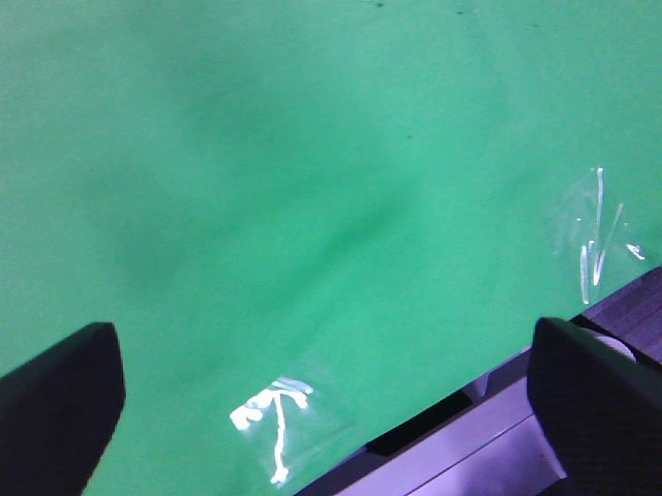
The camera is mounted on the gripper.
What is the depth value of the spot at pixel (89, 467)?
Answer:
Approximately 105 millimetres.
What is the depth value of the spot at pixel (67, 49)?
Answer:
Approximately 260 millimetres.
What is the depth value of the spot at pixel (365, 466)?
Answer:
Approximately 324 millimetres.
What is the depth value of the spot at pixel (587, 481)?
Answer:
Approximately 100 millimetres.
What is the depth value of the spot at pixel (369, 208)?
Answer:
Approximately 306 millimetres.
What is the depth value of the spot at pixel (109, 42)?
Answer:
Approximately 264 millimetres.
